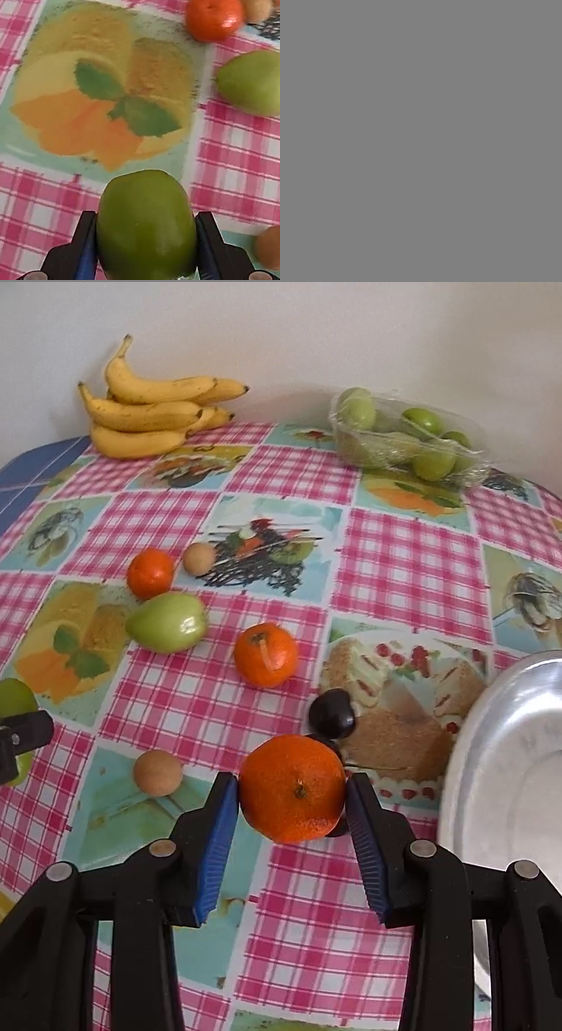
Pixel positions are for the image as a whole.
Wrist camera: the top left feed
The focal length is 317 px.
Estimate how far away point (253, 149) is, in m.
0.182
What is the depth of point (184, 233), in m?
0.100
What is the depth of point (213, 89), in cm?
19.1
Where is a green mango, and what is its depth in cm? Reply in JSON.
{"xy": [146, 241], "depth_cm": 9.6}
